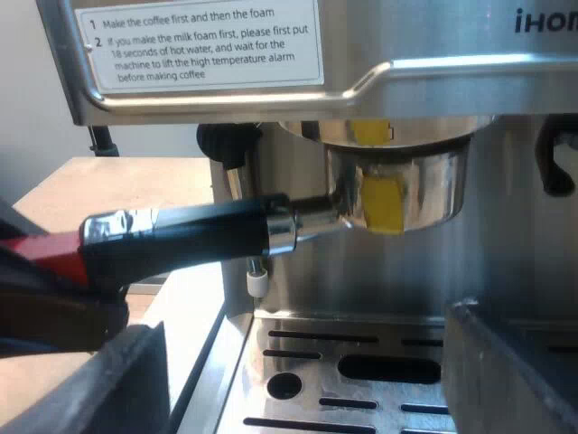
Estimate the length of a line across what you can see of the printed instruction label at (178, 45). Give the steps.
Physical size ~ 6.9 cm
Edge pixels: (85, 50), (321, 39)
Size in the image = sqrt((321 - 85)**2 + (50 - 39)**2) = 236 px
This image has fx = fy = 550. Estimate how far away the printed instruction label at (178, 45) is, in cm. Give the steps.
Depth = focal length * physical size / size in the image = 550 * 6.9 / 236 = 16.1 cm
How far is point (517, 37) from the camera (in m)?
0.144
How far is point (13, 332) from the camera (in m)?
0.203
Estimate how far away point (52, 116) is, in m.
1.371
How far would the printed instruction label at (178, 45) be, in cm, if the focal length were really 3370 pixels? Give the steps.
Depth = focal length * physical size / size in the image = 3370 * 6.9 / 236 = 98.5 cm
